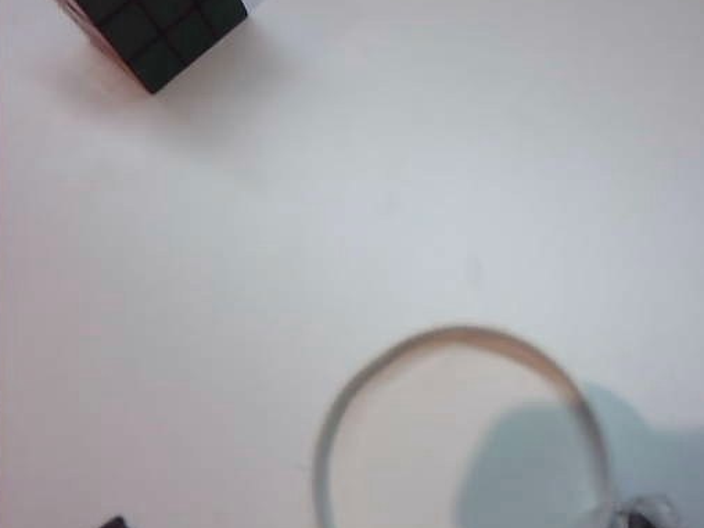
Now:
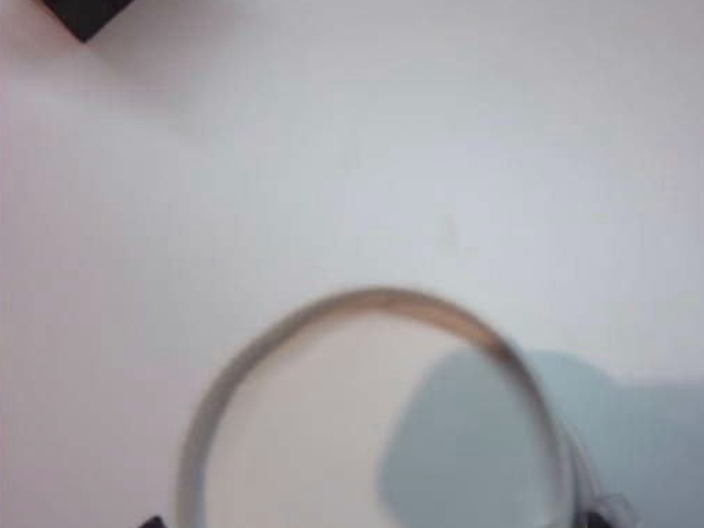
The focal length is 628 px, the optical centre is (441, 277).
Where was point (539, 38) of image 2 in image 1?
[563, 101]
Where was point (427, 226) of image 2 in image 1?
[465, 266]
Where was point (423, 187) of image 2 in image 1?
[461, 232]
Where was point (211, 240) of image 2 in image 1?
[273, 275]
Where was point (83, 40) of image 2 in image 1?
[153, 93]
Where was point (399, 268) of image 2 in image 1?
[441, 302]
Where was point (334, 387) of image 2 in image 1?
[427, 404]
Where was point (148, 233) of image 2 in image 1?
[217, 268]
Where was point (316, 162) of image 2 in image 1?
[366, 208]
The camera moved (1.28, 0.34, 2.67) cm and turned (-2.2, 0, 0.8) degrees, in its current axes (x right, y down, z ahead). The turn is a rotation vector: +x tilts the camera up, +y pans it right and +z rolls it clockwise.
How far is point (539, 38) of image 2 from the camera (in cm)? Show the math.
In image 1: (563, 101)
Lens distortion: small
With the camera's turn undone = (563, 101) rotated by (2.2, 0, -0.8) degrees = (562, 73)
Disparity in y = 73 - 38 = 35 px
Pixels from centre = 73 - 277 = -204 px
Depth = (focal length * move down - pixels from centre * move ahead) / disparity = (628 * 0.34 - (-204) * 2.67) / 35 = (213.52 - (-544.68)) / 35 = 758.2 / 35 = 21.7 cm
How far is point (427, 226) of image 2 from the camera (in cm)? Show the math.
In image 1: (465, 266)
Lens distortion: small
With the camera's turn undone = (465, 266) rotated by (2.2, 0, -0.8) degrees = (465, 242)
Disparity in x = 465 - 427 = 38 px
Pixels from centre = 465 - 441 = 24 px
Depth = (focal length * move right - pixels from centre * move ahead) / disparity = (628 * 1.28 - 24 * 2.67) / 38 = (803.84 - 64.08) / 38 = 739.76 / 38 = 19.5 cm
